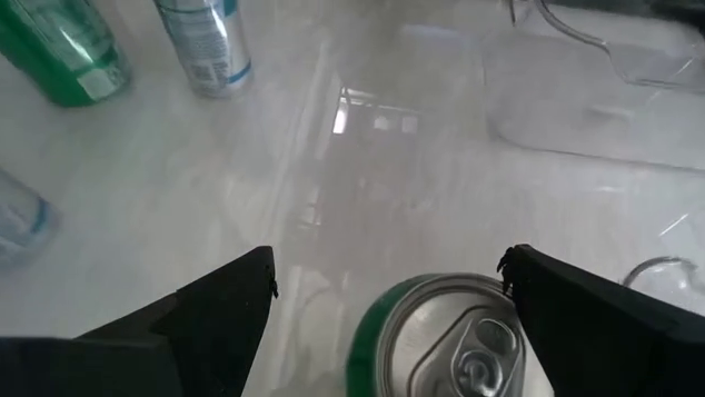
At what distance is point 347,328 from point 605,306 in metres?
0.164

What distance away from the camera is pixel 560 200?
258 millimetres

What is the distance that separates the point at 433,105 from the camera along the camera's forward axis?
29.3cm

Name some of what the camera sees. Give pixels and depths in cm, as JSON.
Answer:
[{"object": "green can", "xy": [464, 338], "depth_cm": 9.9}]

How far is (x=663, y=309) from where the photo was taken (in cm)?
6.4

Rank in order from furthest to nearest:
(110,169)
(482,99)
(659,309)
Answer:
(482,99)
(110,169)
(659,309)

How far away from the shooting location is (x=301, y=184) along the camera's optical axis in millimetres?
255

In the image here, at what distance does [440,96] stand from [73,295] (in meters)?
0.291

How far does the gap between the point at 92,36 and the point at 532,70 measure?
0.342 m

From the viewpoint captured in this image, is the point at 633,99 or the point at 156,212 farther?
the point at 633,99

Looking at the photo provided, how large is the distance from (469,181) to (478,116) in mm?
64

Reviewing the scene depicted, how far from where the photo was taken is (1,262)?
8.73 inches

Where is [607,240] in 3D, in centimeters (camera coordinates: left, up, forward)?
(-17.7, -2.9, 24.5)

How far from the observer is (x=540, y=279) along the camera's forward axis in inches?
3.39

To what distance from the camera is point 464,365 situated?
0.096 metres

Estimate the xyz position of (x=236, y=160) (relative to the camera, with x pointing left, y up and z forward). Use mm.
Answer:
(84, 27, 262)

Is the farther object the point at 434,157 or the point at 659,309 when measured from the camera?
the point at 434,157

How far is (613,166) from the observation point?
0.274 meters
